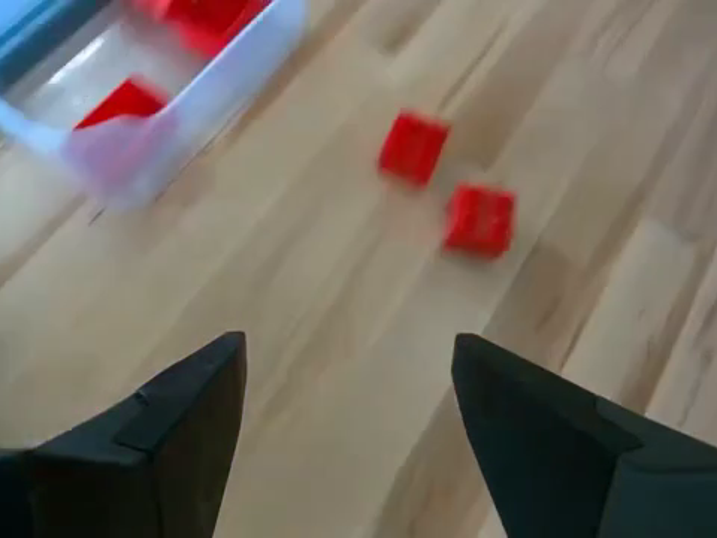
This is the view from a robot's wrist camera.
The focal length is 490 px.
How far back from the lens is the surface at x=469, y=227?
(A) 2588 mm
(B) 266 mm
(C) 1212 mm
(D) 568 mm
B
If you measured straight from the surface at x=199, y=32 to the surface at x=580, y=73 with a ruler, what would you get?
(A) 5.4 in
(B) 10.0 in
B
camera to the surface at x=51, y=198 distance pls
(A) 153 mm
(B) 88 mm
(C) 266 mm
C
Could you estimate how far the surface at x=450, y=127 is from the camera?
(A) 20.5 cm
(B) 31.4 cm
B
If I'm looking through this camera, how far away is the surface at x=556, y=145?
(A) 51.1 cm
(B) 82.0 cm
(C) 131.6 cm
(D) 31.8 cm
D
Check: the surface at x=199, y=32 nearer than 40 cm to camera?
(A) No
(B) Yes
B
